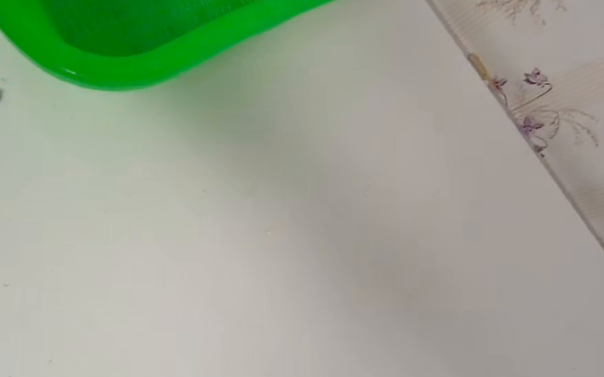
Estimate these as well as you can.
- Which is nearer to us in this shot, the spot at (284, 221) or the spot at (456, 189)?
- the spot at (284, 221)
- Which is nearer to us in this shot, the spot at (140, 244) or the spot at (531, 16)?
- the spot at (140, 244)
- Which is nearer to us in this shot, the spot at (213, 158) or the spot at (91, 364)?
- the spot at (91, 364)
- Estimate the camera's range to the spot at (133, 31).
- about 32.8 cm
